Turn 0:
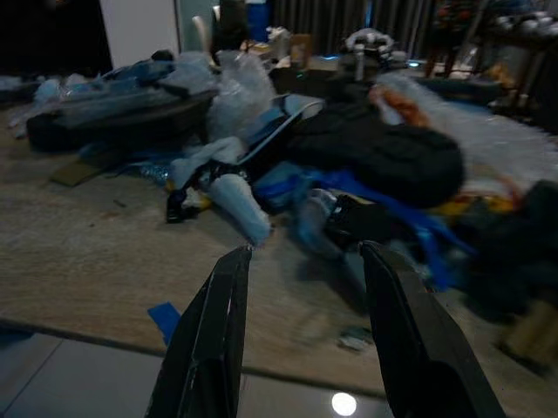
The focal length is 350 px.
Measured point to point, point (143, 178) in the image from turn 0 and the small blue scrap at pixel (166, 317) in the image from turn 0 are 23 centimeters apart.
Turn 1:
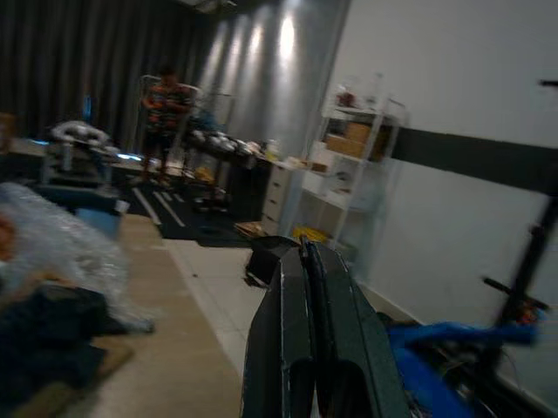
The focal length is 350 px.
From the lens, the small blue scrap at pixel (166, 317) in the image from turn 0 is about 24 centimeters away.
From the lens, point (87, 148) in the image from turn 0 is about 47 centimeters away.
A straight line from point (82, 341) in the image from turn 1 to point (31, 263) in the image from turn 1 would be 13 centimeters long.
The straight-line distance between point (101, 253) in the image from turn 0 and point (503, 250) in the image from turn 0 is 32 centimeters.
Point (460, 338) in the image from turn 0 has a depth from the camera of 7 centimeters.
